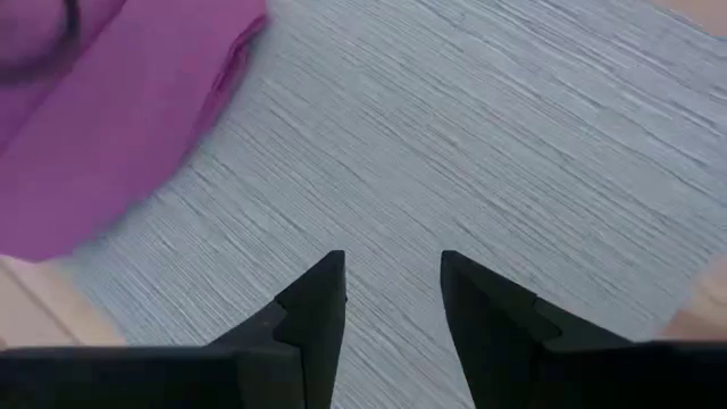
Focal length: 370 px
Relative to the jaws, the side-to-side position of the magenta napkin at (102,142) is 20.5 centimetres left.
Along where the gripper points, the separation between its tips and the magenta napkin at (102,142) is 17.9 centimetres.
